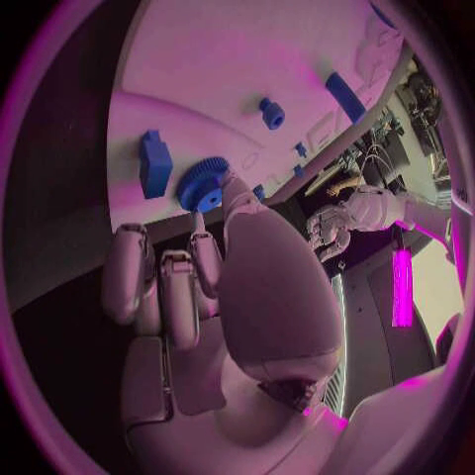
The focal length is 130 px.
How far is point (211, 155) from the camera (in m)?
0.11
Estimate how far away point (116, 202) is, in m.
0.08
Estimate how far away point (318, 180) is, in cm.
135.4
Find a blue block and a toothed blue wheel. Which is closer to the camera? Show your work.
Blue block: pixel (155, 160), depth ≈ 5.2 cm
Toothed blue wheel: pixel (198, 190), depth ≈ 11.4 cm
Comparison: 5.2 < 11.4
Closer: blue block
